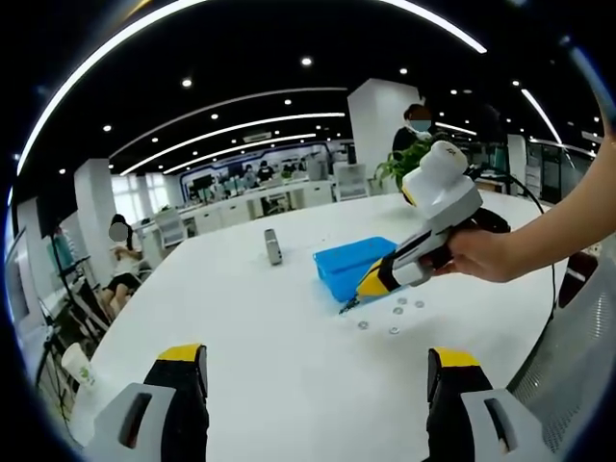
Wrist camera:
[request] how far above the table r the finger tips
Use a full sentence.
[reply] The tool tip's height over the table is 124 millimetres.
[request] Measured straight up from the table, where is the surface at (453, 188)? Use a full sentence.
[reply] Measured up from the table, the surface at (453, 188) is at 198 millimetres.
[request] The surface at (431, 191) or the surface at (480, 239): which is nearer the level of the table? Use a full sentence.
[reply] The one that's lower is the surface at (480, 239).
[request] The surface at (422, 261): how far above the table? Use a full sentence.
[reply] The surface at (422, 261) is 126 millimetres above the table.
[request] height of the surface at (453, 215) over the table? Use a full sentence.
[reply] The surface at (453, 215) is 174 millimetres above the table.
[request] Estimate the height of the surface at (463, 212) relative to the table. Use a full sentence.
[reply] Measured up from the table, the surface at (463, 212) is at 177 millimetres.
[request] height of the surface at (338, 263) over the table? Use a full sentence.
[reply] Measured up from the table, the surface at (338, 263) is at 18 millimetres.
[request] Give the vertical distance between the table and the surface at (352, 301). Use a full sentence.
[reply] Measured up from the table, the surface at (352, 301) is at 0 millimetres.
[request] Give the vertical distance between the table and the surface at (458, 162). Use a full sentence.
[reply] The surface at (458, 162) is 223 millimetres above the table.
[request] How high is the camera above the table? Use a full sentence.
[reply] The lens's height over the table is 223 millimetres.
